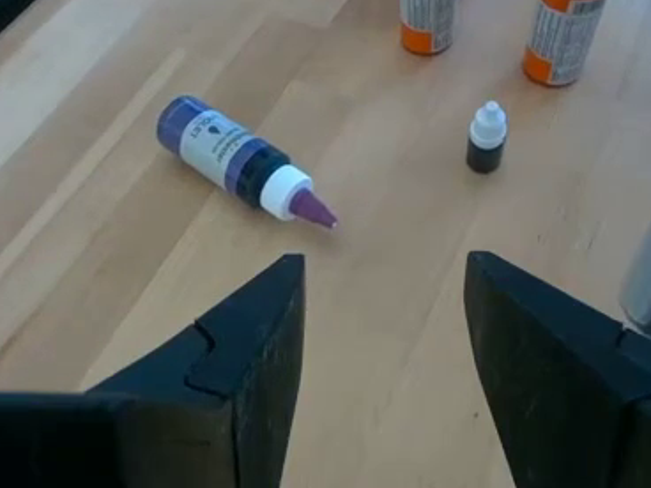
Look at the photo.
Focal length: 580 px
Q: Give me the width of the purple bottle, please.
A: 1.3 inches
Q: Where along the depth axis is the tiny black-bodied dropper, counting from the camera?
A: 11.6 inches
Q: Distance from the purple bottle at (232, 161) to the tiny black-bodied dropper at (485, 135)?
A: 5.2 inches
